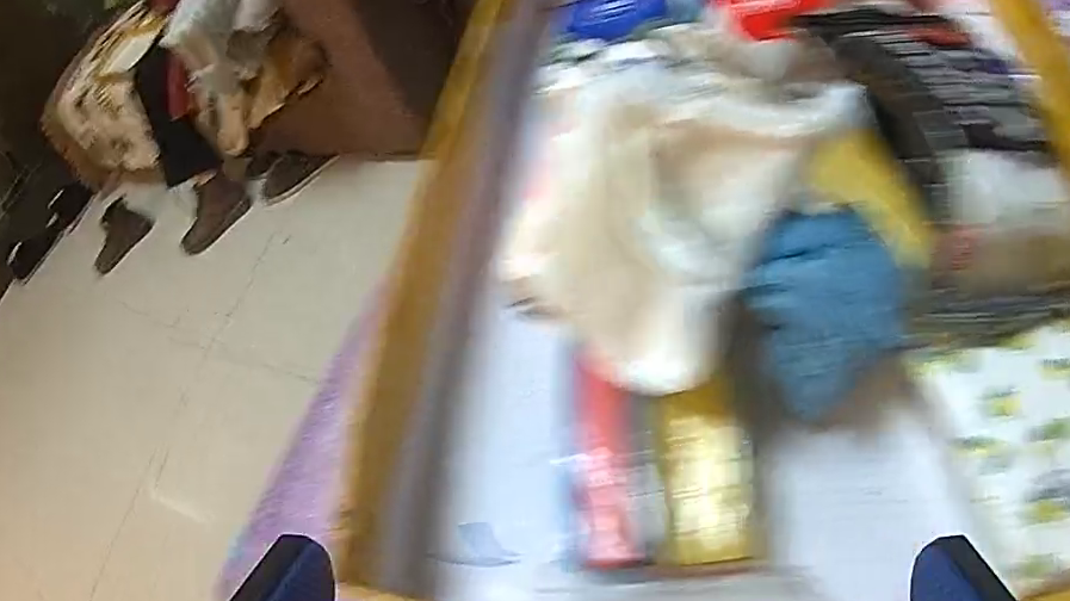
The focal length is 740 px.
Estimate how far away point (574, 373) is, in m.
0.215
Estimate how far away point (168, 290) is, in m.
1.618
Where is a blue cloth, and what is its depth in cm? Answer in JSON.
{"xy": [821, 286], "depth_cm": 18.8}
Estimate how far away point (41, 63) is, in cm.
205.4
